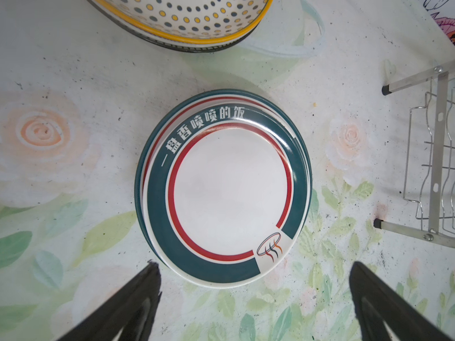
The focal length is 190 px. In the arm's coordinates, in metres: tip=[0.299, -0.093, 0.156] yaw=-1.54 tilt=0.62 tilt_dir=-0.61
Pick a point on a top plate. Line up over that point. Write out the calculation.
Top plate: pixel (224, 200)
Going straight down, the gripper lands at: (207, 216)
Gap right in the picture: about 0.019 m
Gap up in the picture: about 0.014 m
Picture right, in the arm's axes = (cos(yaw), sin(yaw)) = (cos(-1.54), sin(-1.54)) = (0.031, -1.000)
Picture up, in the arm's axes = (-sin(yaw), cos(yaw)) = (1.000, 0.031)
Move = gap right * picture right + gap up * picture up = 0.019 * (0.031, -1.000) + 0.014 * (1.000, 0.031) = (0.015, -0.019) m
New position = tip + move = (0.299, -0.093) + (0.015, -0.019) = (0.314, -0.112) m
Distance to move = sqrt(0.015^2 + (-0.019)^2) = 0.024 m
Lined up before moving (within 0.02 m)? 0.024 >= 0.02, so no
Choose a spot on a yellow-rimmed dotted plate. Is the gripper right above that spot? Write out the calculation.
Yellow-rimmed dotted plate: pixel (186, 25)
Going straight down, the gripper lands at: (207, 216)
Gap right in the picture: about -0.025 m
Gap up in the picture: about 0.179 m
Picture right, in the arm's axes = (cos(yaw), sin(yaw)) = (cos(-1.54), sin(-1.54)) = (0.031, -1.000)
Picture up, in the arm's axes = (-sin(yaw), cos(yaw)) = (1.000, 0.031)
Move = gap right * picture right + gap up * picture up = -0.025 * (0.031, -1.000) + 0.179 * (1.000, 0.031) = (0.178, 0.031) m
New position = tip + move = (0.299, -0.093) + (0.178, 0.031) = (0.477, -0.062) m
Distance to move = sqrt(0.178^2 + 0.031^2) = 0.181 m
Lined up (within 0.02 m)? 0.181 >= 0.02, so no
